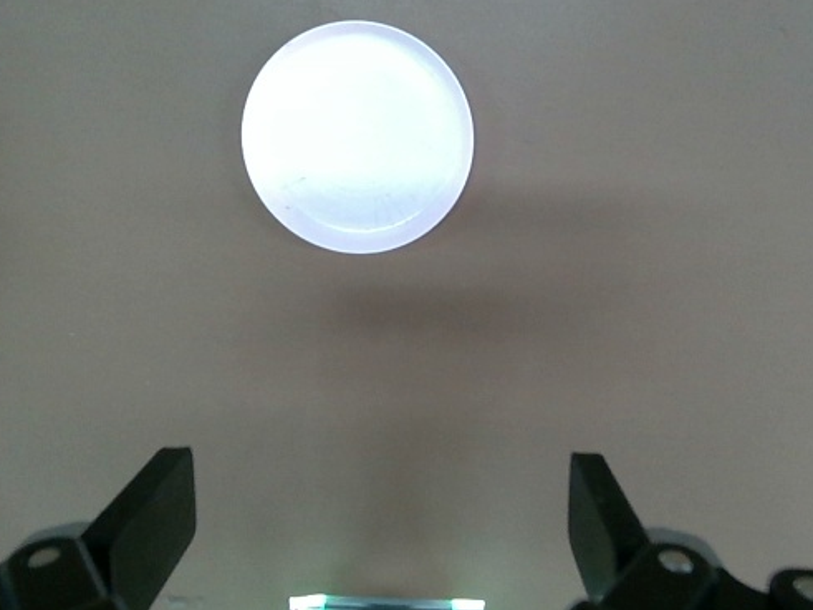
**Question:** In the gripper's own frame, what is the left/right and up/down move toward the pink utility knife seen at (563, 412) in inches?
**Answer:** Not in this picture.

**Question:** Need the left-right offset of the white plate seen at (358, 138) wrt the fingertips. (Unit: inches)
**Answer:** left: 1.7

